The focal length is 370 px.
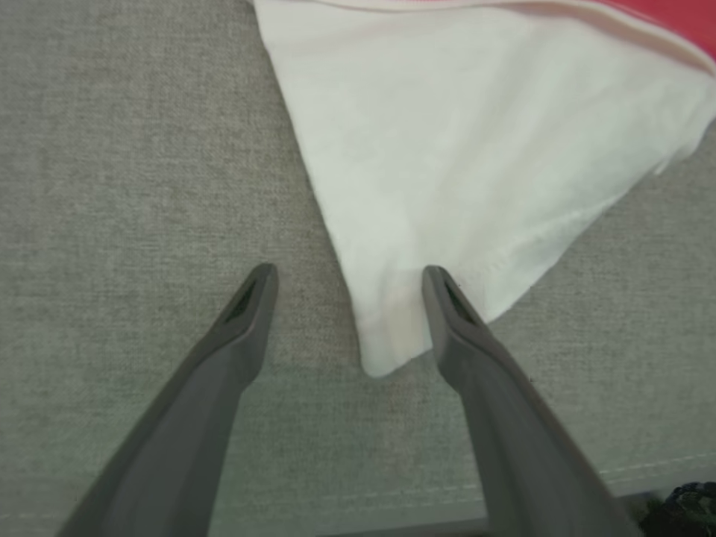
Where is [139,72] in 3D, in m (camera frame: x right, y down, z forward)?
(-0.064, -0.058, 0.100)

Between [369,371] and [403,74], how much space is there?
0.091 metres

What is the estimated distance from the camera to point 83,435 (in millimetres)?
93

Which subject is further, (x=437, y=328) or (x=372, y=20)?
(x=372, y=20)

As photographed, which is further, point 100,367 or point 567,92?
point 567,92

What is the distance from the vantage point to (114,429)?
3.73 inches

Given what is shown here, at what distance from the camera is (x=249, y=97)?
0.106m

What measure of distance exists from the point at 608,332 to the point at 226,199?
12.9 centimetres

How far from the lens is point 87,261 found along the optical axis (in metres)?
0.094

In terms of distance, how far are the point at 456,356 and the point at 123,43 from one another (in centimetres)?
12.7

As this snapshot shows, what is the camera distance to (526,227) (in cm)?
11.3

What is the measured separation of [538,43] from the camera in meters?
0.118

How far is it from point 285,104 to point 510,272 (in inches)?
3.37

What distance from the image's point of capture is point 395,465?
11.0cm

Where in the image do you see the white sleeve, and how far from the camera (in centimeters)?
(459, 148), 11.3 centimeters

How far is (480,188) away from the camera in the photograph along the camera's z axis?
0.113 m

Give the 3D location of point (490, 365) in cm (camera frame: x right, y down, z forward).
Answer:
(2.6, 1.9, 7.4)
